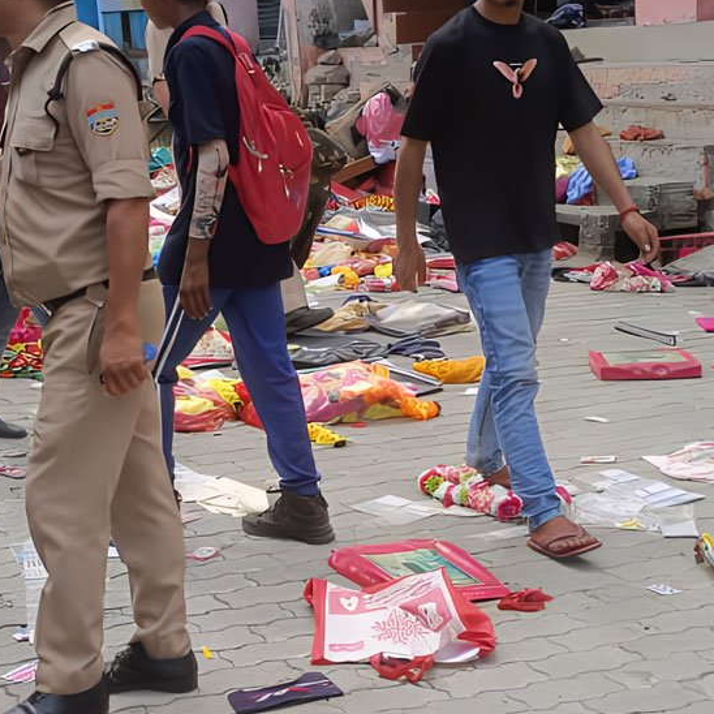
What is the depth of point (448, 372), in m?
6.820
